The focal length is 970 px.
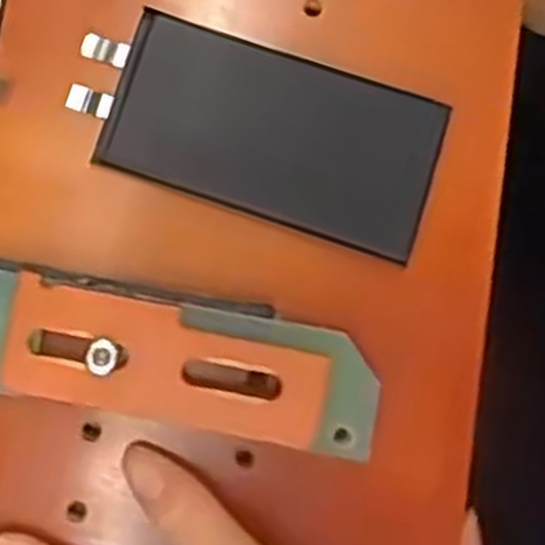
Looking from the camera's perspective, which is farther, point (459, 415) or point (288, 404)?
point (459, 415)

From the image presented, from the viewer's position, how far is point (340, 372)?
25.2 centimetres

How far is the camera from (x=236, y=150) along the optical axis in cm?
25.5

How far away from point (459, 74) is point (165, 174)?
0.084 meters

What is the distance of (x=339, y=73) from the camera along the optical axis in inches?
10.16

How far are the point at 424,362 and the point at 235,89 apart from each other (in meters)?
0.089

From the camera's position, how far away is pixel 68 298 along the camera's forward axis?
240 mm

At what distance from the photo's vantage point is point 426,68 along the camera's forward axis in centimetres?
26.2

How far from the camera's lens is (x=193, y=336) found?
0.244 m

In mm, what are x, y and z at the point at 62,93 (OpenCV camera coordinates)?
(-56, -48, 253)

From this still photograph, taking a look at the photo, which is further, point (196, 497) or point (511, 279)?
point (511, 279)

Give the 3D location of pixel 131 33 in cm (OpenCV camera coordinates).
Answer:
(-3.8, -6.4, 25.4)

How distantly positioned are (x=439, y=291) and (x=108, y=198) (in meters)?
0.092

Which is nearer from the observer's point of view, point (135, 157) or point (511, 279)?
point (135, 157)

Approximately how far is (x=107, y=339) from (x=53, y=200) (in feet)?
0.137

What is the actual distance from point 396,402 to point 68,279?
94 millimetres

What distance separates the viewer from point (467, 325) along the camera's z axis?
0.898ft

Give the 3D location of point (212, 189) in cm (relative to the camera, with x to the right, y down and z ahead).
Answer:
(-1.6, -2.2, 25.3)

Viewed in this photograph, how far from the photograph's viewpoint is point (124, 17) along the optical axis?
25.4cm

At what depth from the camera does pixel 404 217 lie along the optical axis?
0.258 m

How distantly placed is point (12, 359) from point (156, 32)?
0.305ft

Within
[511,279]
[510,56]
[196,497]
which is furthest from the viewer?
[511,279]

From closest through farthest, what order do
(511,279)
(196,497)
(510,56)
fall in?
(196,497) → (510,56) → (511,279)
